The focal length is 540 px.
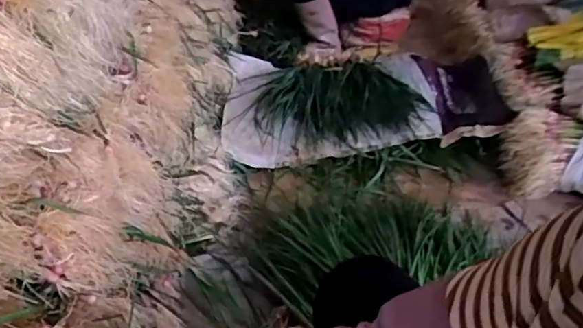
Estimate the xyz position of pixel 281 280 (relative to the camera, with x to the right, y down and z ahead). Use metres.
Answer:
(-0.019, 0.227, 1.048)

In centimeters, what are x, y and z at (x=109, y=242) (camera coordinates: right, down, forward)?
(-24.0, 10.4, 70.6)

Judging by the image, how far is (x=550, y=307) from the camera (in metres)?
0.27

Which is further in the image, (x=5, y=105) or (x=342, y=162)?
(x=342, y=162)

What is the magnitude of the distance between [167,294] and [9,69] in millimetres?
506

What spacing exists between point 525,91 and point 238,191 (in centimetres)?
103.9

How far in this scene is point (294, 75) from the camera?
1.88m

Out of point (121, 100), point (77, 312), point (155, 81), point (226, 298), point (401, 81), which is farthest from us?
point (401, 81)

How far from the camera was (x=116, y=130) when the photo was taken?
85.2 centimetres

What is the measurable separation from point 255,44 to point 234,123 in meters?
0.71

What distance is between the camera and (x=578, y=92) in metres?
1.76

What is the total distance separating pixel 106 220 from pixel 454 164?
4.104 feet

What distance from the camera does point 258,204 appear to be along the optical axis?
4.843 ft

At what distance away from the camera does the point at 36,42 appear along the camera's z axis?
1.765 feet

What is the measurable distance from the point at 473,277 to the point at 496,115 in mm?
1523

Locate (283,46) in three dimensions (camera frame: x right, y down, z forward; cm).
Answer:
(-3.6, -50.1, 231.8)

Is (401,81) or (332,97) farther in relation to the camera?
(401,81)

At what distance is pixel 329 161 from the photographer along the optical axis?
5.286 feet

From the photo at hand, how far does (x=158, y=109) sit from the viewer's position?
0.96 meters

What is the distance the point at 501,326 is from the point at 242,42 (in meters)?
2.04

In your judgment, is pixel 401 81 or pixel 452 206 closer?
pixel 452 206

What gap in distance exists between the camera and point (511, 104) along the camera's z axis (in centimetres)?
182.2

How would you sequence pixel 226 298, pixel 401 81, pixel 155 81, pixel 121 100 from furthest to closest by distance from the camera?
pixel 401 81, pixel 226 298, pixel 155 81, pixel 121 100
